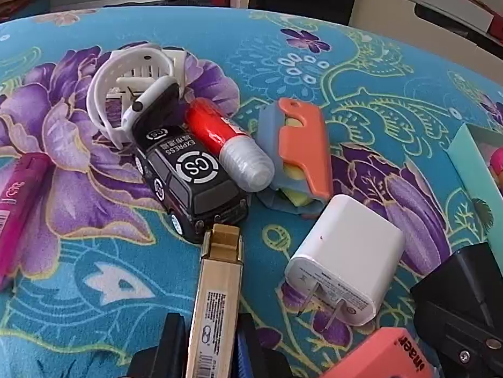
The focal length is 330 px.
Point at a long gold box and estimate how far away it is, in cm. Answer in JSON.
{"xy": [212, 325], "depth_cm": 10.6}
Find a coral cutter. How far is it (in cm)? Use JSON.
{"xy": [382, 367], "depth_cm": 10.0}
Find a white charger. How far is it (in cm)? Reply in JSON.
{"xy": [344, 265], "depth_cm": 11.8}
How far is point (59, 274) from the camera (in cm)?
13.3
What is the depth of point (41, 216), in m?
0.150
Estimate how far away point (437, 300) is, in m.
0.115
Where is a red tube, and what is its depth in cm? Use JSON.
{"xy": [227, 142], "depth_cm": 14.7}
